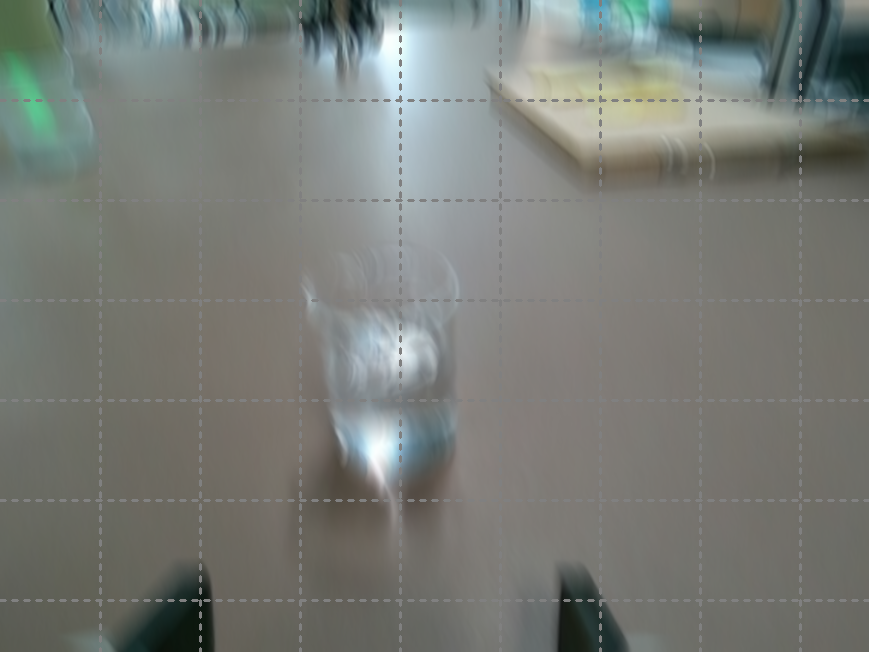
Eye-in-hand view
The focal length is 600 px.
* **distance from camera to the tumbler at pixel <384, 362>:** 7 in
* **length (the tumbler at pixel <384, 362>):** 3 in
